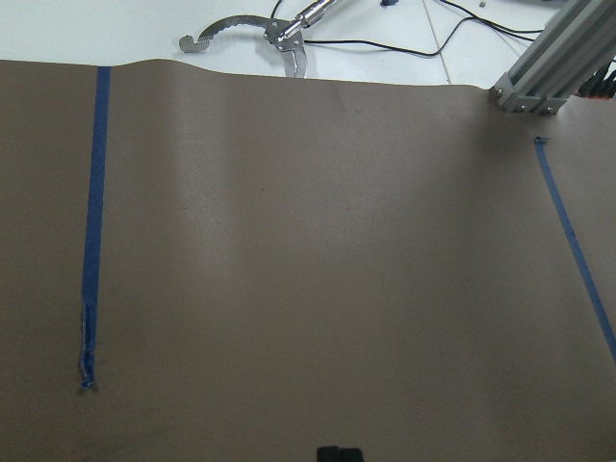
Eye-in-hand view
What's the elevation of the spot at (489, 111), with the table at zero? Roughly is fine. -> 0.00 m.
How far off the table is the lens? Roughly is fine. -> 0.31 m.
